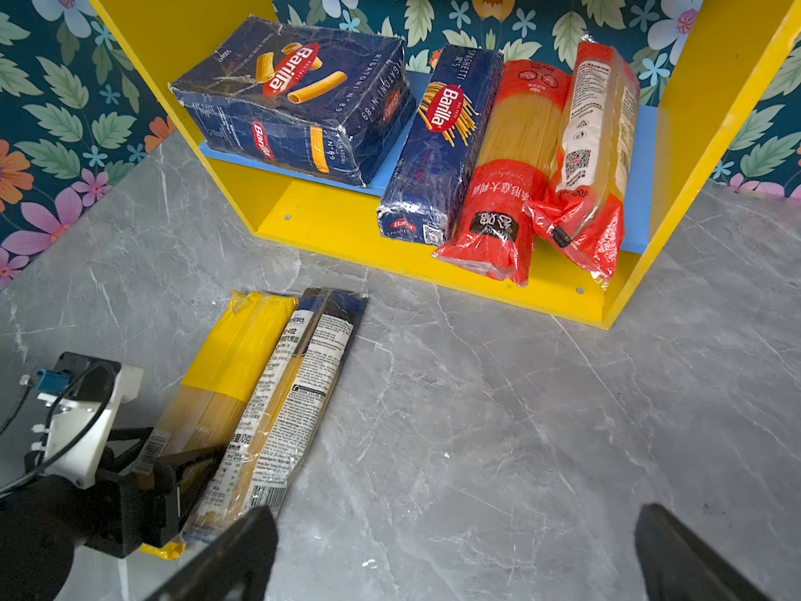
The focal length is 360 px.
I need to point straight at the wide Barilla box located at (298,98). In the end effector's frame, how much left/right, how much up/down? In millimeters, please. 143 mm to the left, 104 mm up
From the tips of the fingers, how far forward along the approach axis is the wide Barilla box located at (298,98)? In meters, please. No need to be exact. 0.33 m
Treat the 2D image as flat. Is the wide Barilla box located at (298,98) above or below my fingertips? above
